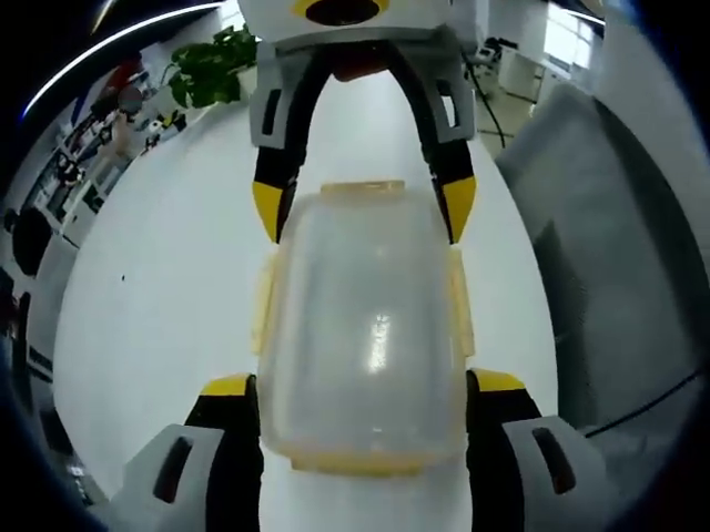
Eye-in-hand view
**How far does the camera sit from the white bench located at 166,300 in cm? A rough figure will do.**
Approx. 22 cm

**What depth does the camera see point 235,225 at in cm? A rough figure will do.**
Approx. 26 cm

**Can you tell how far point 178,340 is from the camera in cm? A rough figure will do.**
Approx. 19 cm

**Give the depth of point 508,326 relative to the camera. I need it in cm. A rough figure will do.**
Approx. 17 cm

